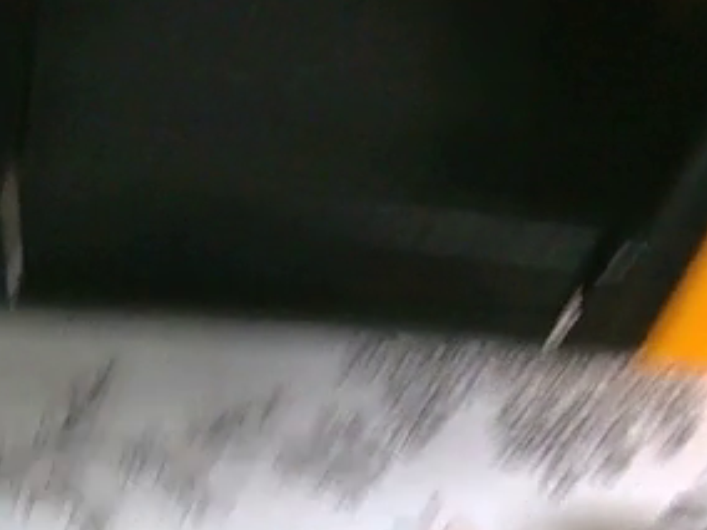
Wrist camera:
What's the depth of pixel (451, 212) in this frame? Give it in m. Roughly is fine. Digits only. 0.15
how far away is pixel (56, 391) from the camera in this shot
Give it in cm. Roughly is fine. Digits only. 18
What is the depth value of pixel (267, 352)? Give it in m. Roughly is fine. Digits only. 0.19
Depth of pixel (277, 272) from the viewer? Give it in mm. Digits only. 154
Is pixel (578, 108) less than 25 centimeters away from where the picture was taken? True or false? true
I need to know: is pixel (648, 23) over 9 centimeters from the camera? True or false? true
